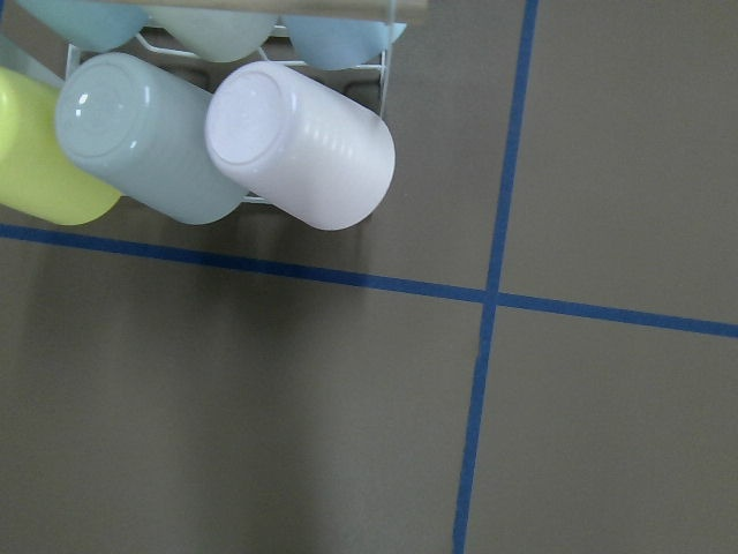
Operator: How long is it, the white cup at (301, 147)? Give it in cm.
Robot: 10.0 centimetres
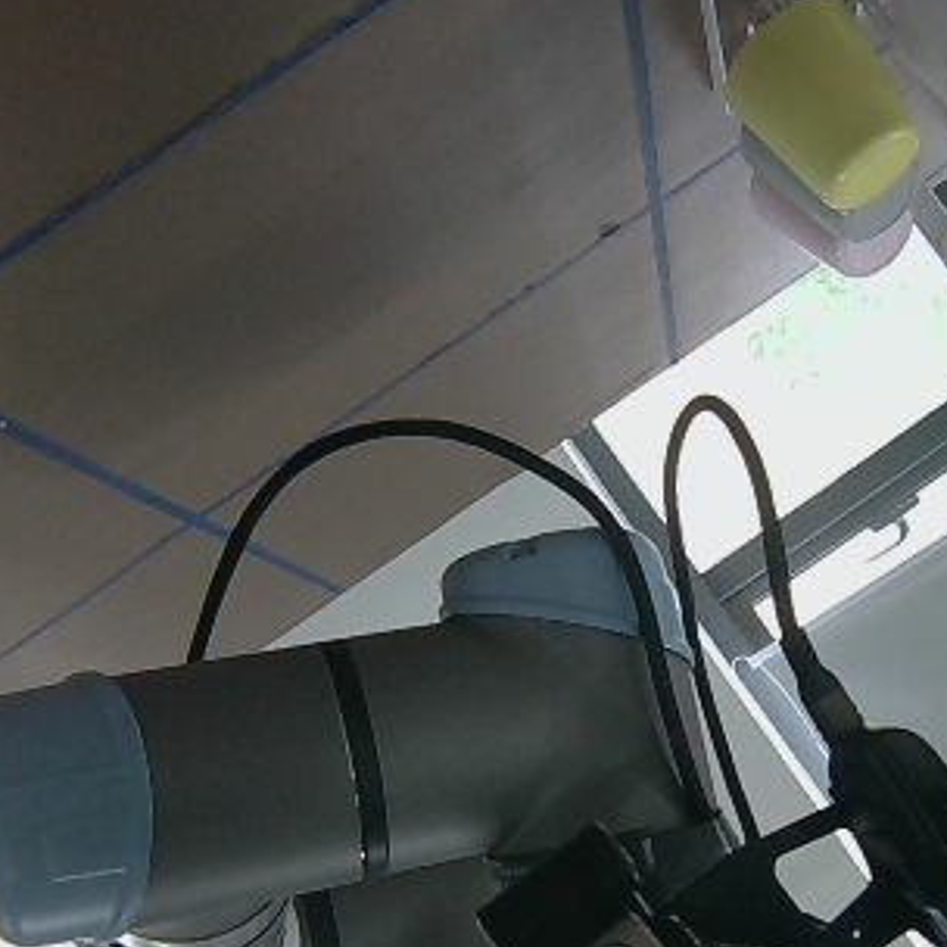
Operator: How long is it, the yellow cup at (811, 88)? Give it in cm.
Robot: 10.1 centimetres
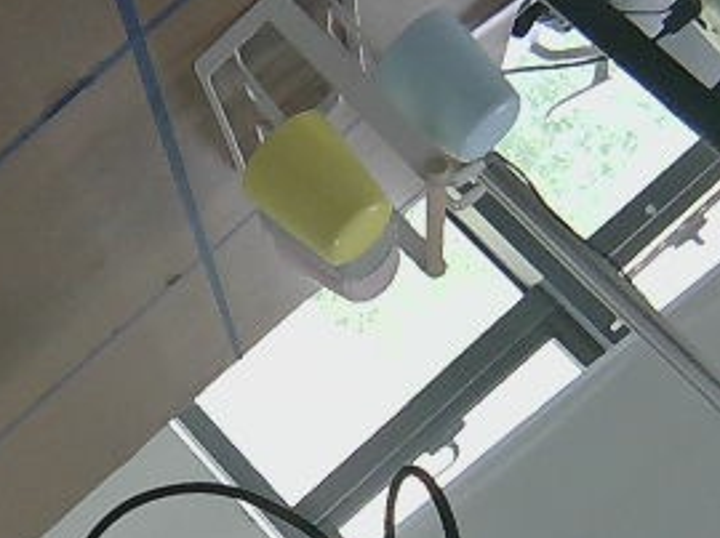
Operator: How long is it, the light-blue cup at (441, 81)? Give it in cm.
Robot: 9.5 centimetres
